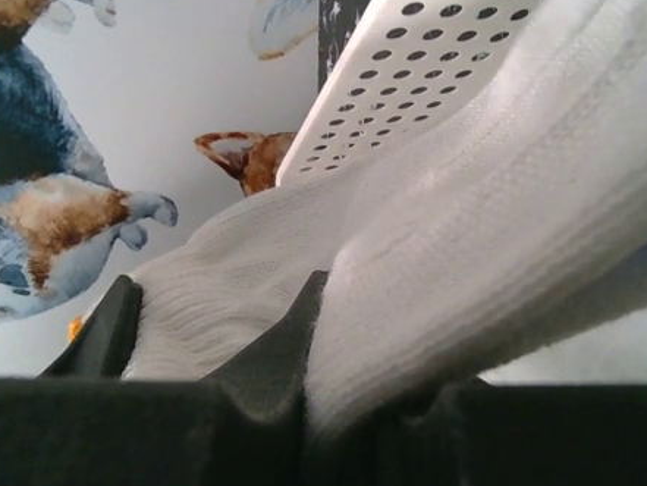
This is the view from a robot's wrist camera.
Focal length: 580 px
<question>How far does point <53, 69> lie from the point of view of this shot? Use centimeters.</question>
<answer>47.4 centimeters</answer>
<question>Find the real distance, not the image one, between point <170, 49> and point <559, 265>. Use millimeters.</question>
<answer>494 millimeters</answer>
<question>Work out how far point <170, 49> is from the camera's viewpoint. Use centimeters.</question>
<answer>50.1 centimeters</answer>
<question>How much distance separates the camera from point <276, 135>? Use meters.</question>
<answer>0.573 meters</answer>
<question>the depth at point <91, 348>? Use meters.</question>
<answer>0.163 meters</answer>
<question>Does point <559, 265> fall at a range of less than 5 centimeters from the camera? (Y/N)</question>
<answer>N</answer>
